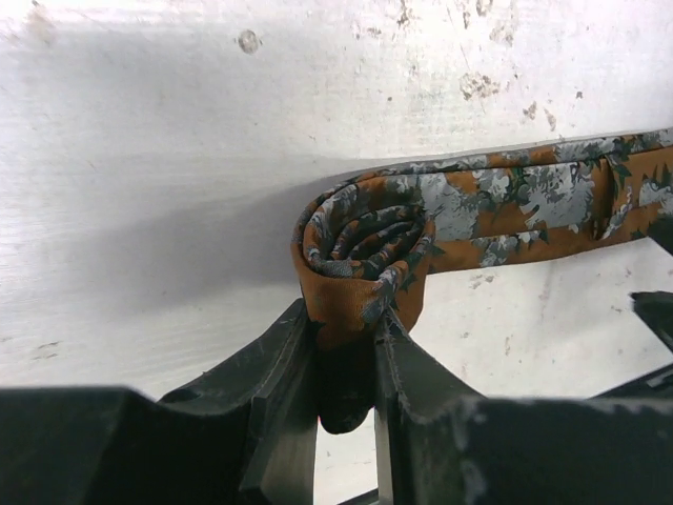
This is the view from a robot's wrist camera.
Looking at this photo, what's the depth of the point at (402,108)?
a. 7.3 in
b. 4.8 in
a.
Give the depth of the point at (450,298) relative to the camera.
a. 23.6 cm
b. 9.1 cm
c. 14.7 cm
a.
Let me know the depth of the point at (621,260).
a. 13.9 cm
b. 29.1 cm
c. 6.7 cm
b.
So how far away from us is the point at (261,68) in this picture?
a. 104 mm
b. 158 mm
b.
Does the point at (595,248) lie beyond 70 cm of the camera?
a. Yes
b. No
b.
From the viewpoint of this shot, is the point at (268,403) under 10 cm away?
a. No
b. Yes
b.
